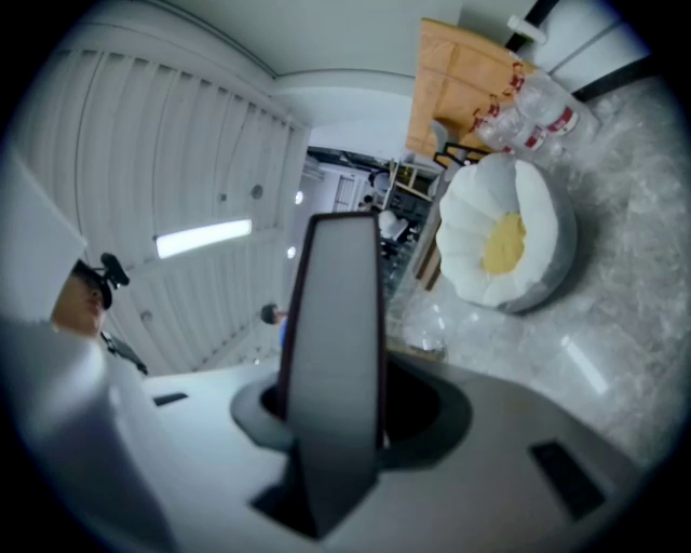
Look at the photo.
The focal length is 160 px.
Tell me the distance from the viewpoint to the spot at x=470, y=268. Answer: ~0.81 meters
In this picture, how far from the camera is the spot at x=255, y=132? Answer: ~1.51 meters
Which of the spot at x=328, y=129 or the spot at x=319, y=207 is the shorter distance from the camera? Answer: the spot at x=328, y=129
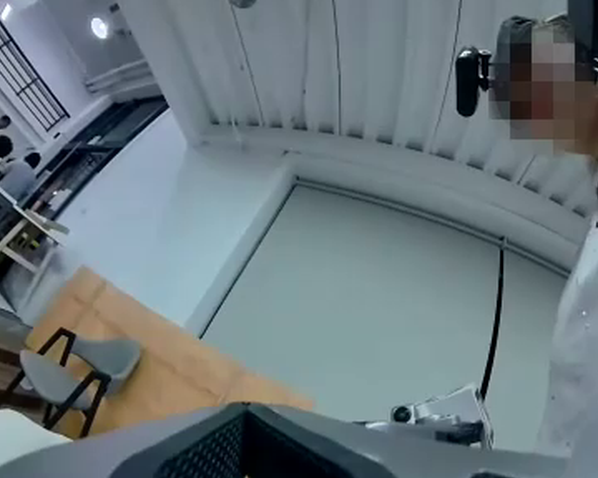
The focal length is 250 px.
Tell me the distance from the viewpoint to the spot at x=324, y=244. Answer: ~1.77 meters
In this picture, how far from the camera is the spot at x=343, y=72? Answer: ~1.60 meters
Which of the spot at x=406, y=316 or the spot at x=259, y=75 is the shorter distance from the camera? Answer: the spot at x=406, y=316
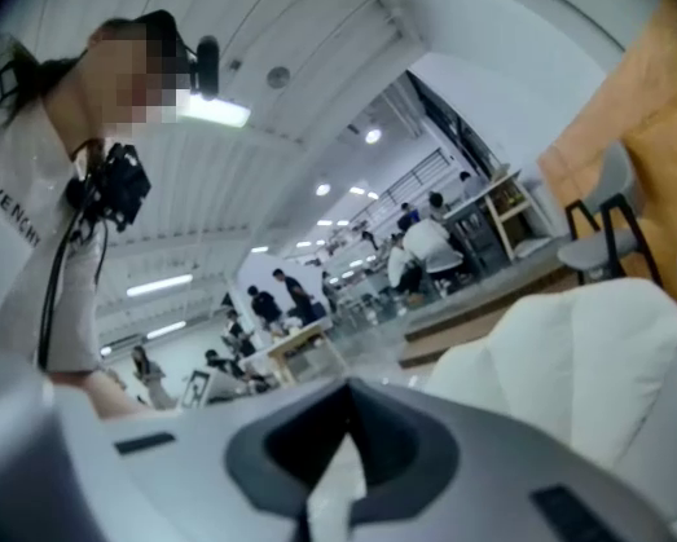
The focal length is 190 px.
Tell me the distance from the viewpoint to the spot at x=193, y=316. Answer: ~4.18 meters
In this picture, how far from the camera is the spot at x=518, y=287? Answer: ~1.12 meters
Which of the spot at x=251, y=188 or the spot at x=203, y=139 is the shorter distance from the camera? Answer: the spot at x=203, y=139
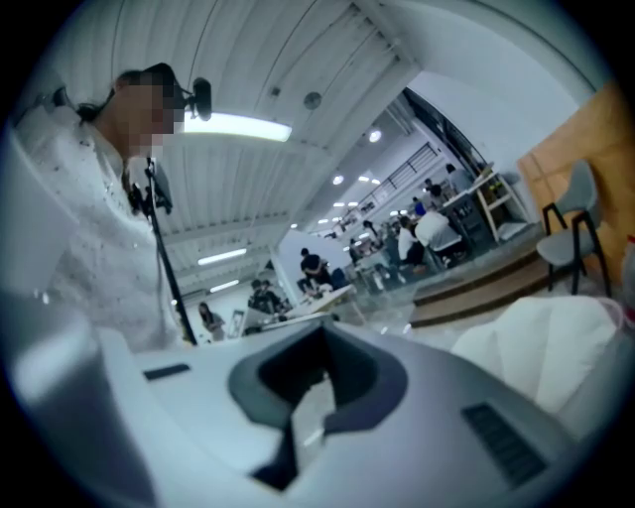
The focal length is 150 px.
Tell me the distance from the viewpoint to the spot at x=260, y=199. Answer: ~2.57 meters
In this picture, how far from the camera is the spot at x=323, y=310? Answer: ~1.61 meters
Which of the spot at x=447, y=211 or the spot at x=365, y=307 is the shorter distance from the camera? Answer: the spot at x=447, y=211
